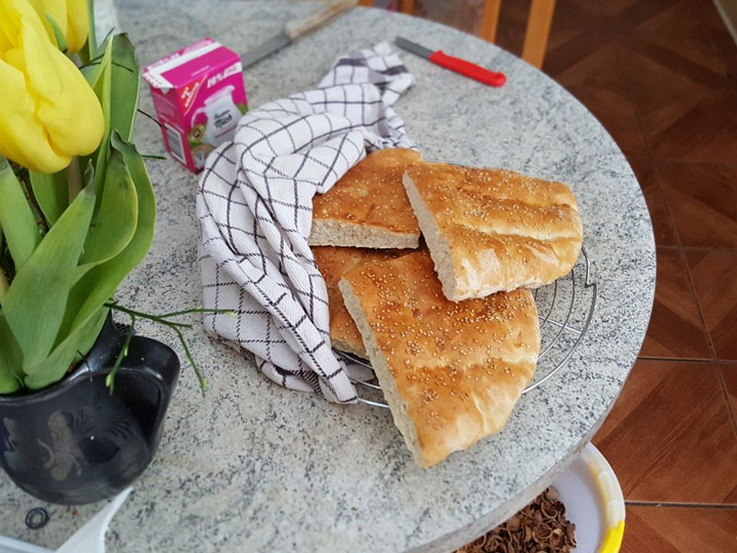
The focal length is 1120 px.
<question>Does the small yogurt carton fall at a range of less than 0.6 m from the camera? (Y/N)</question>
<answer>N</answer>
<question>For this image, determine the depth of the kitchen towel at (280, 217). In m, please.</question>
<answer>1.160</answer>
<question>Depth reading at the bread slice at (442, 352)? In m, please.</question>
<answer>1.063</answer>
<question>Estimate how far from the lens the round wire cooling rack at (555, 326) is. In m, please.</question>
<answer>1.165</answer>
<question>Give me the depth of the knife at (454, 64). In m, please.</question>
<answer>1.506</answer>
